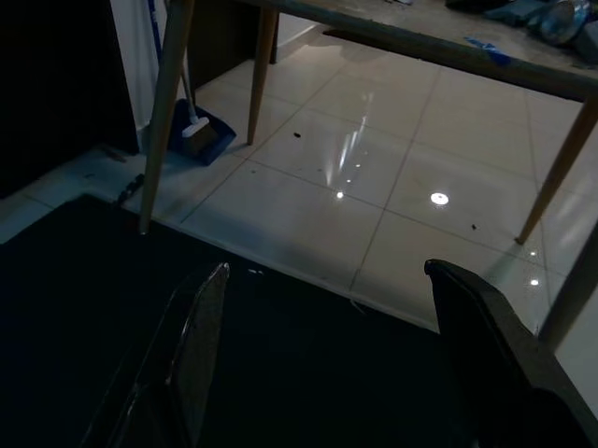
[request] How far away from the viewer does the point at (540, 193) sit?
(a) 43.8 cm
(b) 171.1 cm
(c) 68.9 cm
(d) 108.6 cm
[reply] d
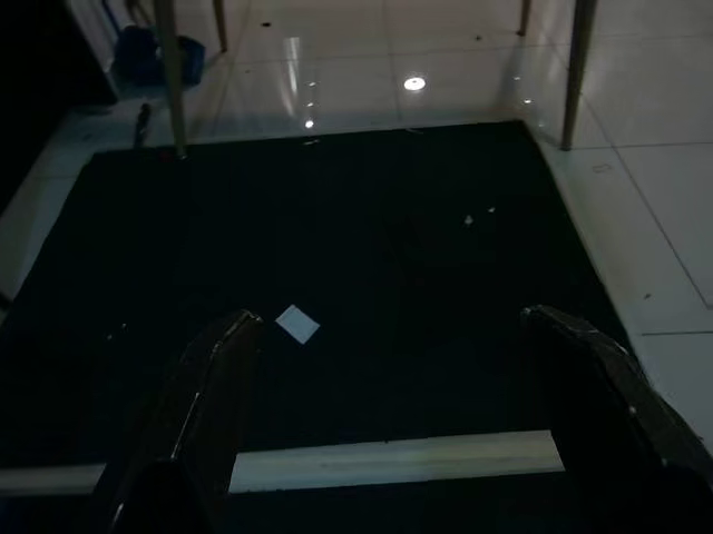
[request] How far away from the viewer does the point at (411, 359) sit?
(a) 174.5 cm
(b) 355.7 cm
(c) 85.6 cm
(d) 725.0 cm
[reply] c
